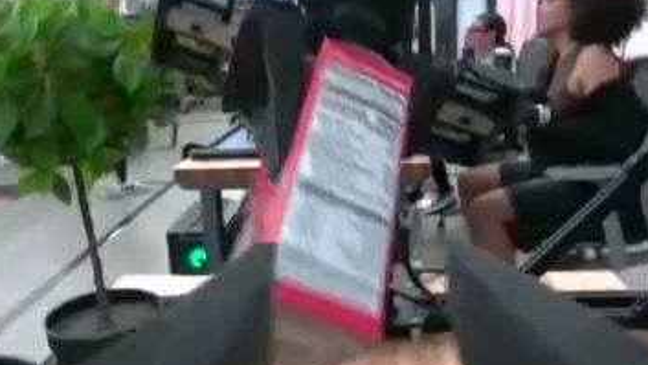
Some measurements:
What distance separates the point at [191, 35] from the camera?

The point at [191, 35] is at a depth of 294 mm.

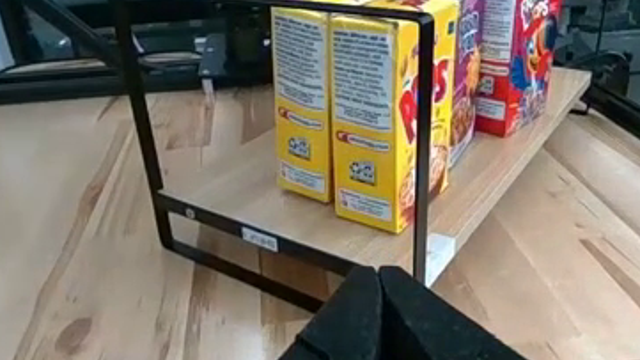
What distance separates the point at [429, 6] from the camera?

The point at [429, 6] is at a depth of 301 mm.

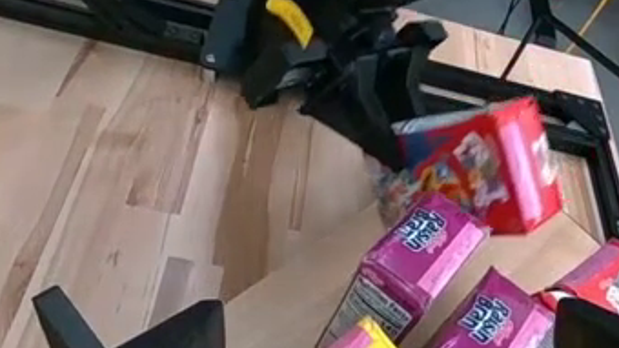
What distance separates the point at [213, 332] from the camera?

The point at [213, 332] is at a depth of 97 mm.

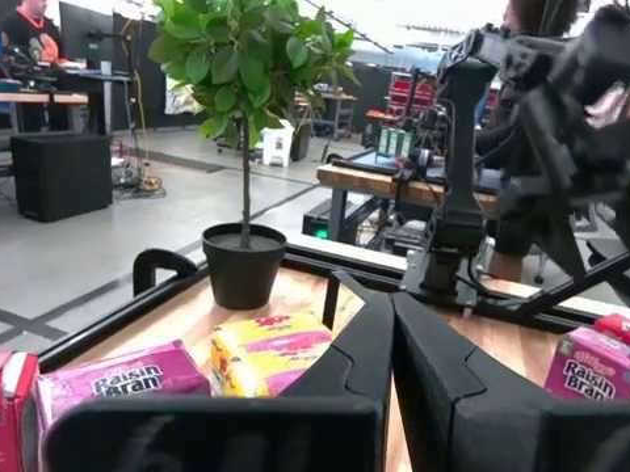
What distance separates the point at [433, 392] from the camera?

The point at [433, 392] is at a depth of 66 mm.

